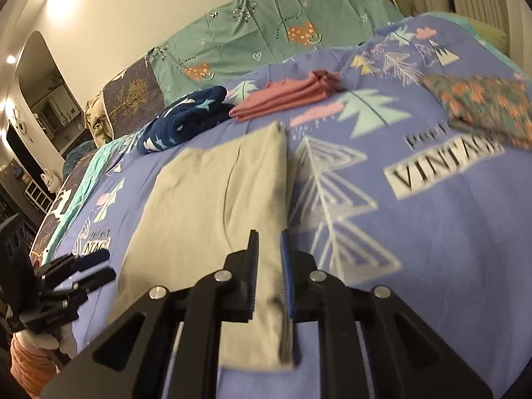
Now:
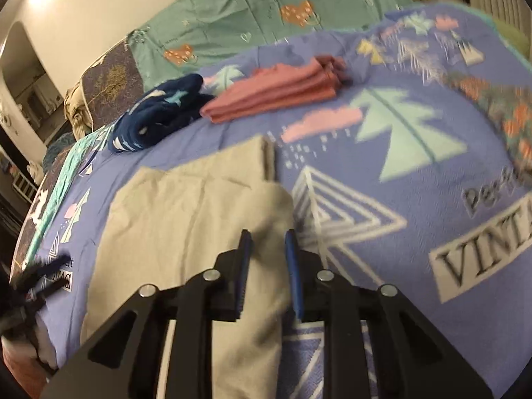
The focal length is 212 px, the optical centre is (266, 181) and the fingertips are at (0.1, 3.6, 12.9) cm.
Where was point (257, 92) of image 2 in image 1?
[271, 98]
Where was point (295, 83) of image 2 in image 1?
[297, 90]
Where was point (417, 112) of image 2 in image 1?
[379, 100]
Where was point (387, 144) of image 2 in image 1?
[356, 119]
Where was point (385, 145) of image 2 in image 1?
[355, 120]
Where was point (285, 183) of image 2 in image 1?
[292, 147]
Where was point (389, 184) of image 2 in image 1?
[356, 138]
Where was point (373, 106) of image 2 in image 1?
[351, 101]
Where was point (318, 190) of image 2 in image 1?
[312, 147]
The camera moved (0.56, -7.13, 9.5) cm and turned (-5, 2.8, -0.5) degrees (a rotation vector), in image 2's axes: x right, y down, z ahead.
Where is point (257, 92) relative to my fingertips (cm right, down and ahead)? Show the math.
Same point in image 1: (271, 98)
Lens distortion: too large to triangulate
Estimated depth ≈ 26.7 cm
Right of the camera ≈ -1.2 cm
Down from the camera ≈ -11.9 cm
From the fingertips = (right, down, depth) - fingertips = (-1.2, -11.9, 26.7) - (0.1, 3.6, 12.9) = (-1.3, -15.5, 13.8) cm
Between the fingers? no
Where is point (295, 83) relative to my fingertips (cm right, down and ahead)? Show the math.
Same point in image 1: (297, 90)
Lens distortion: too large to triangulate
Estimated depth ≈ 24.8 cm
Right of the camera ≈ 3.6 cm
Down from the camera ≈ -12.4 cm
From the fingertips = (right, down, depth) - fingertips = (3.6, -12.4, 24.8) - (0.1, 3.6, 12.9) = (3.5, -16.0, 11.9) cm
Between the fingers? no
